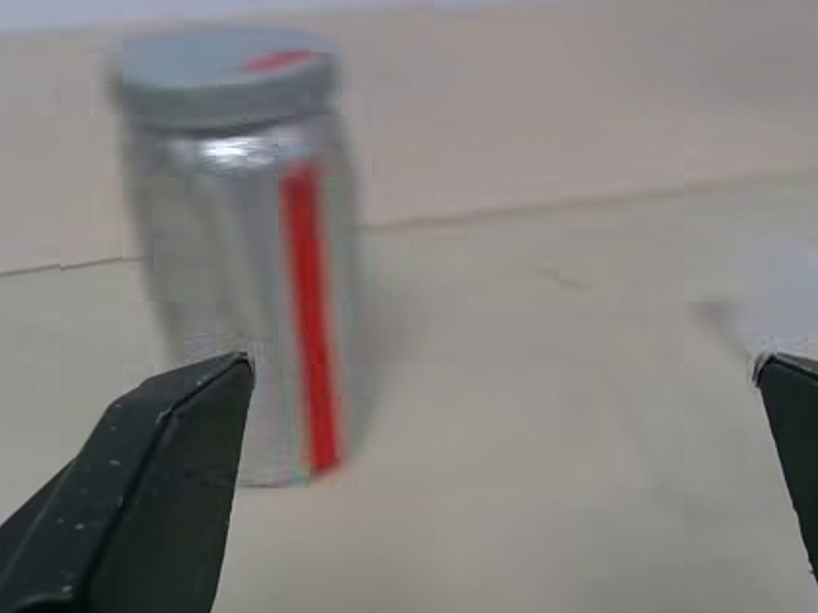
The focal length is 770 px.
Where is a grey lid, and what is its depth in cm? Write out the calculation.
Location: (203, 78)
Endpoints: (108, 77), (335, 77)
Span in the image = 335 - 108 = 227 px
Actual span ≈ 5.0 cm
Distance = focal length × actual span / span in the image = 770 × 5.0 / 227 = 17.0 cm
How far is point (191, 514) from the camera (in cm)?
7.8
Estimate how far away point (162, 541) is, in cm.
7.0
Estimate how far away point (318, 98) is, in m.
0.18
